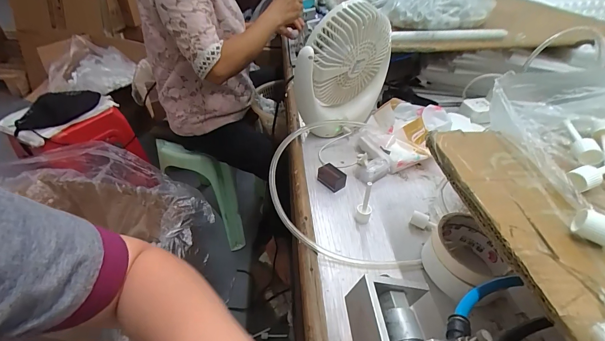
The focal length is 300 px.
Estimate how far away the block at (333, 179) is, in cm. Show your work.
Edges: (319, 167), (344, 187)
True size: about 4.8 cm
Apparent size = sqrt((344 - 319)^2 + (187 - 167)^2) = 32 px
Distance = focal length * true size / apparent size = 300 * 4.8 / 32 = 45.0 cm
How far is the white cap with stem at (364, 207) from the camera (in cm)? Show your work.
Edges: (371, 182), (359, 223)
True size: about 5.6 cm
Apparent size = sqrt((371 - 359)^2 + (223 - 182)^2) = 43 px
Distance = focal length * true size / apparent size = 300 * 5.6 / 43 = 39.1 cm
